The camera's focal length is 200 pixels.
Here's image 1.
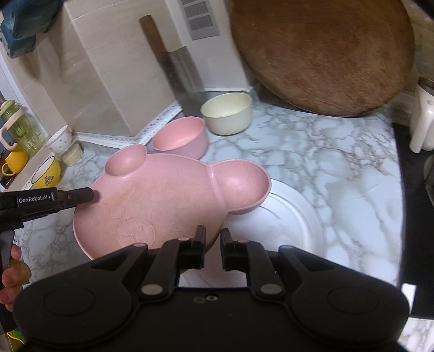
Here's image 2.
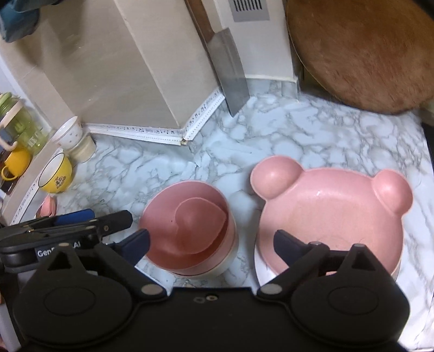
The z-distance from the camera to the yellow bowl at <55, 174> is 42.8 cm.
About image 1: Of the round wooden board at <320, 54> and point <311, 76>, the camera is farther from point <311, 76>.
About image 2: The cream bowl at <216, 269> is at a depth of 21.6 cm.
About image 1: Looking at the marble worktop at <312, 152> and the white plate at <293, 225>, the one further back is the marble worktop.
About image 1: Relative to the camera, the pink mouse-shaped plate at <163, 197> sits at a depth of 21.1 cm.
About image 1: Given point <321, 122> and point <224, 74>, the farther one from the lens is point <224, 74>.
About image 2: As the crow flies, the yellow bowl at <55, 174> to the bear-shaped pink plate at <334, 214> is 63.5 cm.
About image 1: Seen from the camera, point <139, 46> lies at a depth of 34.1 cm.
